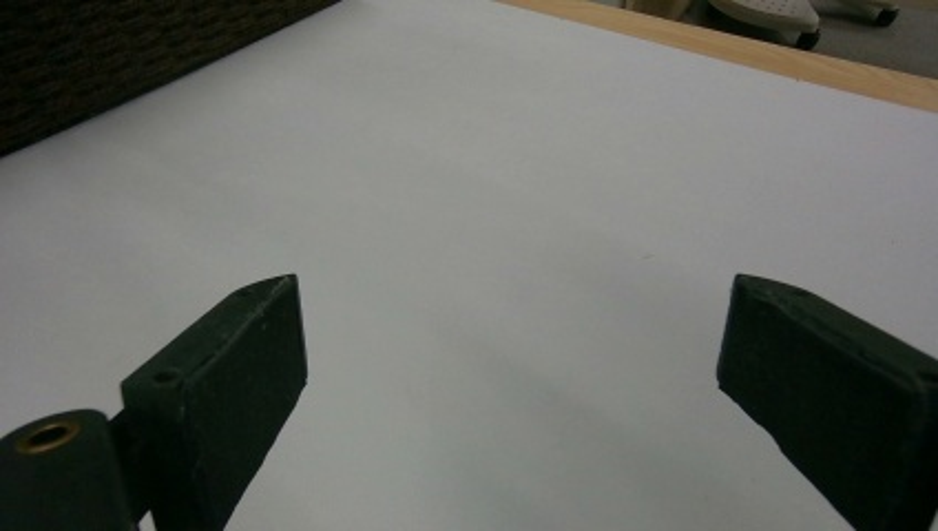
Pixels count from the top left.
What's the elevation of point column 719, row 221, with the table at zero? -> 0.0 cm
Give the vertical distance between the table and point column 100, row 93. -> 1.7 cm
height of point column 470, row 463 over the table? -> 0.0 cm
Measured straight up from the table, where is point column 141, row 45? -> 3.6 cm
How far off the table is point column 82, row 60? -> 4.1 cm
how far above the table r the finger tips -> 9.9 cm
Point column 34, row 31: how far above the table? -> 6.5 cm
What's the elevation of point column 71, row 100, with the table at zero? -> 2.0 cm
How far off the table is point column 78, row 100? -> 1.8 cm
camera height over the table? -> 18.9 cm
